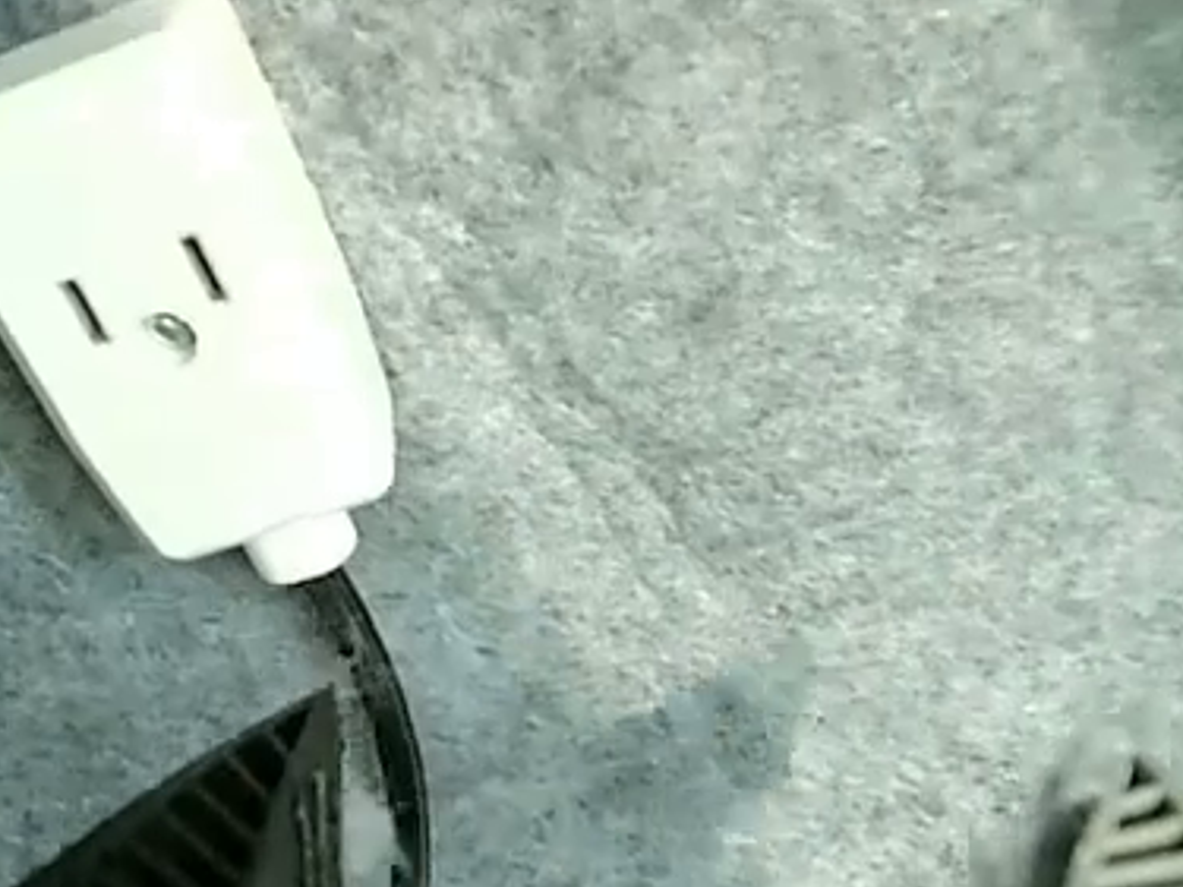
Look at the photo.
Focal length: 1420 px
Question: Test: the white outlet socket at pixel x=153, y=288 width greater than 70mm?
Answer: No

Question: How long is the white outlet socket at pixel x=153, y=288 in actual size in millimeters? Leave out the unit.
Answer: 58

